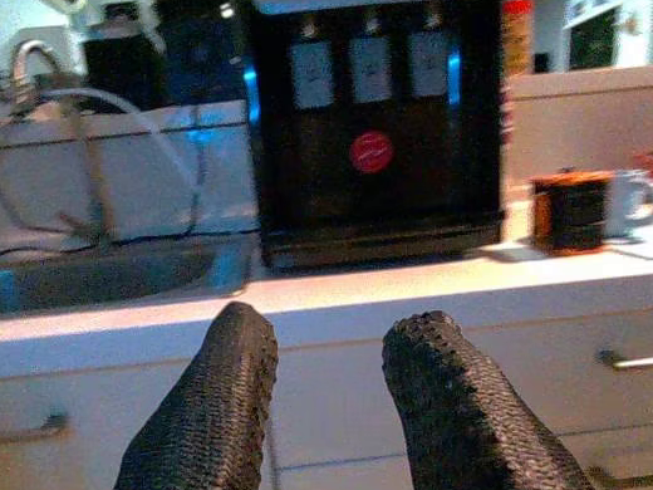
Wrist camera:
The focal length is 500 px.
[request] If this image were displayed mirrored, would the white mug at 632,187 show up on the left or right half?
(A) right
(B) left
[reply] B
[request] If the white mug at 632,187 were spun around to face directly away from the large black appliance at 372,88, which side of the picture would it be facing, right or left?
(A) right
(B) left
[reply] A
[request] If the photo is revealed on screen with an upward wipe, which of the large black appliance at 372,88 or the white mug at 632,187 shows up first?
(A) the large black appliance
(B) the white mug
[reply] B
